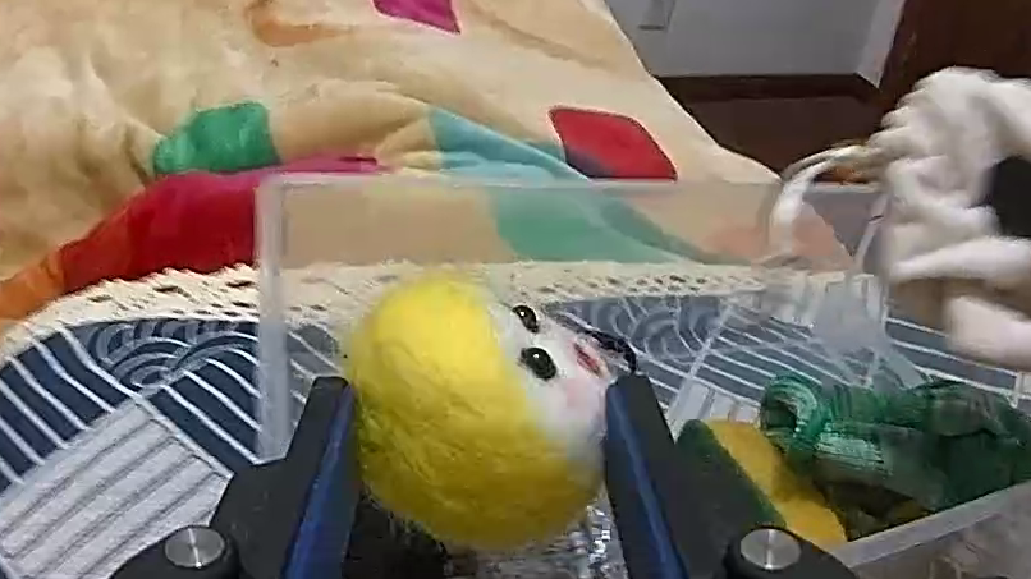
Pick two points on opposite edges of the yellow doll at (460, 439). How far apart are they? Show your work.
Real size ≈ 4.0 cm
Edge pixels: (419, 530), (523, 303)
Apparent size = √((523 - 419)² + (530 - 303)²) = 250 px
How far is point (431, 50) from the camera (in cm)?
65.0
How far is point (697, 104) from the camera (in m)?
2.036
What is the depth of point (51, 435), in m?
0.222
